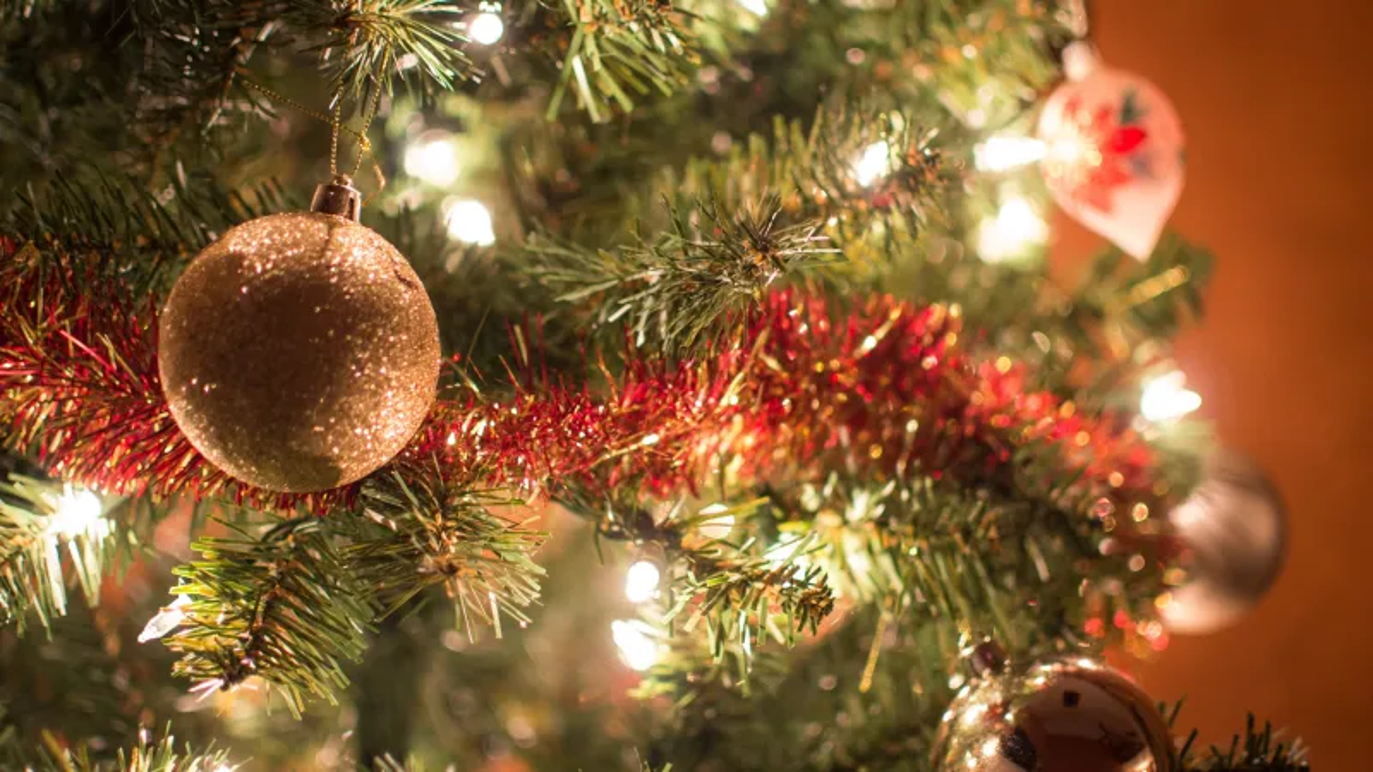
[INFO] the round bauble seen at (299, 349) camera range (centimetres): 24.7
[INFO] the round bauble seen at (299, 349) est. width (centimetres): 5.9
